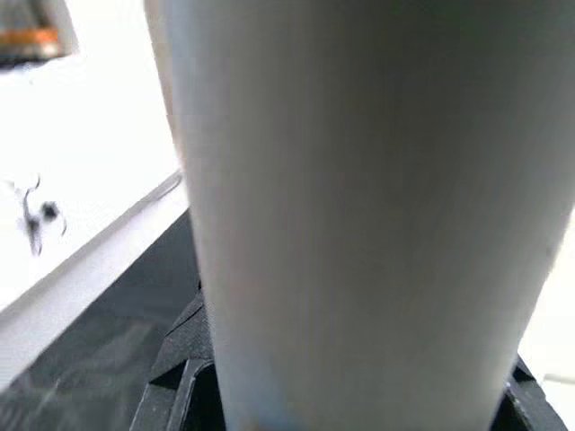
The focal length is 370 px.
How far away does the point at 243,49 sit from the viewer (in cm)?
4.2

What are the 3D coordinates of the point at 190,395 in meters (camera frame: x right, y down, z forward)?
(-0.016, 0.030, 0.060)

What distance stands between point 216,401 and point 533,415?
0.175 ft

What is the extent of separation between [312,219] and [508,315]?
33mm

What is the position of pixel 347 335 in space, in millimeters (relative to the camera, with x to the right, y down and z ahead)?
(8, 17, 51)

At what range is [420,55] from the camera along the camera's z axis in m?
0.039

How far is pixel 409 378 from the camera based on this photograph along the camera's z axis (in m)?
0.055

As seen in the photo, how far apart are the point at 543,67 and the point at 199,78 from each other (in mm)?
40

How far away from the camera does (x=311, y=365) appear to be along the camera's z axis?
2.17 inches

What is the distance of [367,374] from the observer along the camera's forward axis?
0.054 metres

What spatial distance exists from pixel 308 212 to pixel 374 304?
1.6cm

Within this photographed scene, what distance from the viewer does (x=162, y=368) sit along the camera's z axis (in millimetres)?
65

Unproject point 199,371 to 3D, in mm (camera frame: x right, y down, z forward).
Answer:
(-15, 27, 63)

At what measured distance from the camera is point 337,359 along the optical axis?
0.054 meters

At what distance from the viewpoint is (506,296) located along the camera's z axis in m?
0.051

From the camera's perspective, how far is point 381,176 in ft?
0.138
